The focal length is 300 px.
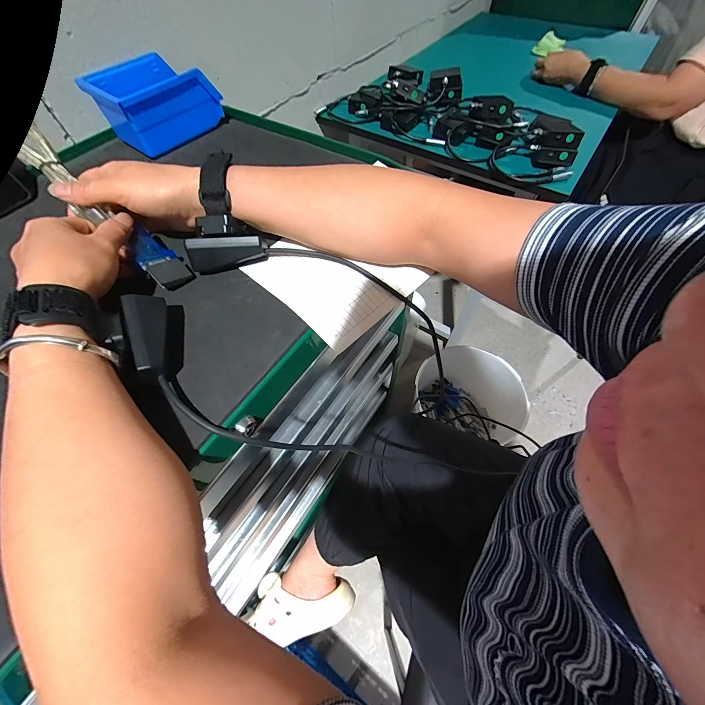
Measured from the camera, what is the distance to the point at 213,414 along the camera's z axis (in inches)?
8.87

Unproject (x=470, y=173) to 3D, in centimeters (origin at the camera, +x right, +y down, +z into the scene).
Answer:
(25.5, -38.7, 65.5)

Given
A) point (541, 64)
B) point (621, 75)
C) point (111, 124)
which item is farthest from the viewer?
point (541, 64)

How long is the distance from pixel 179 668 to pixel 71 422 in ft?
0.426

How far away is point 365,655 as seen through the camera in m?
0.810

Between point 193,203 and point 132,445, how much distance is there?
0.729 feet

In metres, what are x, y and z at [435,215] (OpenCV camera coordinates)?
(0.071, -0.117, 0.258)

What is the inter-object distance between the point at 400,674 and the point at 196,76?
1.080 m

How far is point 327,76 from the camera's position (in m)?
0.753

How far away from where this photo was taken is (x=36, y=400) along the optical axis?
0.166 meters

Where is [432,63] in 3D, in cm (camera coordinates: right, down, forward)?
(24.8, -89.8, 94.1)

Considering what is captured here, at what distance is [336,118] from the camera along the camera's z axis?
74.8 centimetres

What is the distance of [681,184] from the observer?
0.737m

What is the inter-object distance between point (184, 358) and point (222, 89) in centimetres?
60.6

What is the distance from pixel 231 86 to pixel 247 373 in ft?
2.123

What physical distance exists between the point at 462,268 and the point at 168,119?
450 mm

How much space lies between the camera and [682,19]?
1.542 m

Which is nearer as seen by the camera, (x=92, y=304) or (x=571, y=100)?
(x=92, y=304)

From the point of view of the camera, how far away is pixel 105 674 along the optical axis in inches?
4.78

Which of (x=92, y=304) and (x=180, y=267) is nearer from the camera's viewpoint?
(x=92, y=304)

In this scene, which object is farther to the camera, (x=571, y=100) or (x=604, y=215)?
(x=571, y=100)

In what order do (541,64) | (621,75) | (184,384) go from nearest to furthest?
(184,384) → (621,75) → (541,64)

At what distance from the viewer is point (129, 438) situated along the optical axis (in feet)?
0.569
